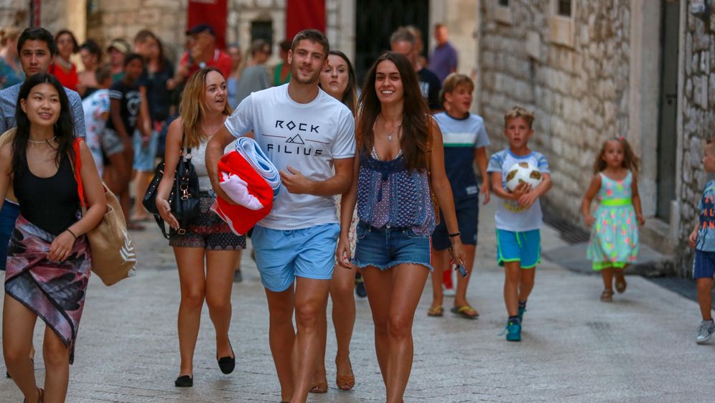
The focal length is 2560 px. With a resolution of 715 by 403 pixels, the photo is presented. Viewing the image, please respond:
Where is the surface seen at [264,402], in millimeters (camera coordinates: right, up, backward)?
(-472, -1023, -13000)

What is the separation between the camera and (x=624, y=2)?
81.1 ft

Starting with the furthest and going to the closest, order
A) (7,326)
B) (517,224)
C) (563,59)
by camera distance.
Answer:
(563,59) > (517,224) > (7,326)

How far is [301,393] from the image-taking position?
11453 mm

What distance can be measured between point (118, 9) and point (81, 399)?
1350 inches

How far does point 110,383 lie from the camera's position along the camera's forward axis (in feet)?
44.9

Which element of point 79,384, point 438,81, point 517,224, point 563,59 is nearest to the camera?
point 79,384

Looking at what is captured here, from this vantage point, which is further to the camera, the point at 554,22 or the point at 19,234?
the point at 554,22

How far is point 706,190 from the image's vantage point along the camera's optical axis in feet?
52.8

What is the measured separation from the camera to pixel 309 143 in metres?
11.7

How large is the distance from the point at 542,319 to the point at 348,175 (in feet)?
20.6

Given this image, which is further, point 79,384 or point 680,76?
point 680,76

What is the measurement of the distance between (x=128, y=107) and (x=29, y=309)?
589 inches

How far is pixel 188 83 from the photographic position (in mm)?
14094

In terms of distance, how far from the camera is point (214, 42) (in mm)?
23703

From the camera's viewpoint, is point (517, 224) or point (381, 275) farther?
point (517, 224)

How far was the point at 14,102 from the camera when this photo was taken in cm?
1346

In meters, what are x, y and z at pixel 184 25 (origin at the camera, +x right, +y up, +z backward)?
(-3.17, 3.22, -46.75)

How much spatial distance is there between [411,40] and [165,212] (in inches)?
367

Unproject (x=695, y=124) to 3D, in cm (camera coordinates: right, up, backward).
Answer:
(272, 62, -2062)

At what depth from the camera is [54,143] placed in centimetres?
1157

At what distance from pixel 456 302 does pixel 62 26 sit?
84.4 ft

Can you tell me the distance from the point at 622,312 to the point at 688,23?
11.4ft
